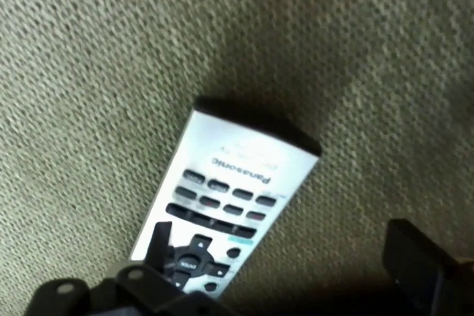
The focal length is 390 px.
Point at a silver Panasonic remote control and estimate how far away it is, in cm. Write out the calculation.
Position in the image: (244, 159)
Edges: (164, 175), (273, 222)
Apparent span = sqrt((273 - 164)^2 + (222 - 175)^2) = 119 px
Physical span: about 5.0 cm
Distance from the camera = focal length * physical span / apparent span = 390 * 5.0 / 119 = 16.4 cm
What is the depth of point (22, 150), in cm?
17.2
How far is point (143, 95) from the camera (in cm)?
15.8
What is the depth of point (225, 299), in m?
0.225
